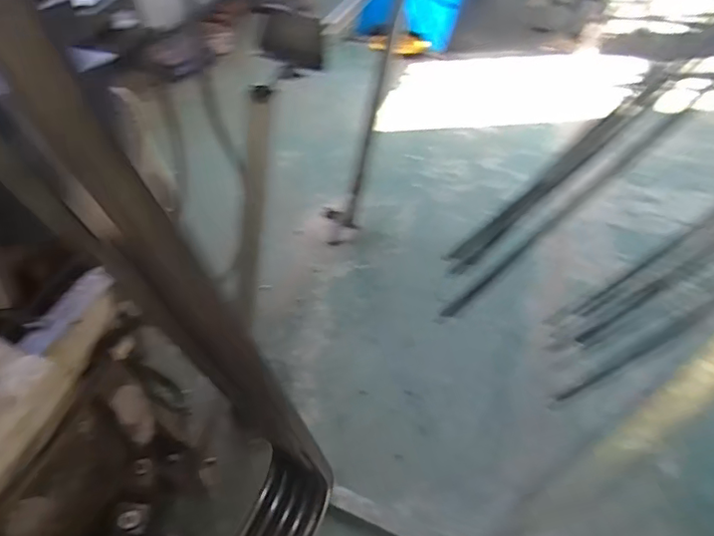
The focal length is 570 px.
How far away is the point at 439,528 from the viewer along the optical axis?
5.020ft

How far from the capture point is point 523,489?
1.658 m

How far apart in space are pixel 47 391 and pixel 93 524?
0.368 metres

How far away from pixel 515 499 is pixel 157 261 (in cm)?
114.2

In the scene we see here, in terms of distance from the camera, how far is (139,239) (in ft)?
4.510

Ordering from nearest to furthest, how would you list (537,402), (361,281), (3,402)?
(3,402)
(537,402)
(361,281)

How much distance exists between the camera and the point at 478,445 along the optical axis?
1.724 meters

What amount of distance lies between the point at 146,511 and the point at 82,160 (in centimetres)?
79.4

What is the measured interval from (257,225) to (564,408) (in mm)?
1130

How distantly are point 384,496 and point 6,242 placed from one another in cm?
113.7

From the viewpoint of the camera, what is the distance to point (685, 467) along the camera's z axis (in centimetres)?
176.6

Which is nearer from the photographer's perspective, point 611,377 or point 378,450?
point 378,450

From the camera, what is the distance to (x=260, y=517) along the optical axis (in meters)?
0.417

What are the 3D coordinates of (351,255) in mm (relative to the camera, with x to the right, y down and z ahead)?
(-39, -50, 2259)

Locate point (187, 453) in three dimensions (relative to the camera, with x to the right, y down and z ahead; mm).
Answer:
(-449, 489, 1463)

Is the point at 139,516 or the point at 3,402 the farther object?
the point at 139,516

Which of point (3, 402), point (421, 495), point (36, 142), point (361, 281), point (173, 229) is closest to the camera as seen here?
point (3, 402)

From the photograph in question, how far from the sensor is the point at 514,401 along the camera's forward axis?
1.873m

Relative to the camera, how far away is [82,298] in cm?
108.4

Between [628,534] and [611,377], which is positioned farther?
[611,377]

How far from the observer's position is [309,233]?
7.372ft

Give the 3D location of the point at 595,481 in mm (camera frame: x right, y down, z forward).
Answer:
(583, 540, 1629)

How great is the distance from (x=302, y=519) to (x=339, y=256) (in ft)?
6.024
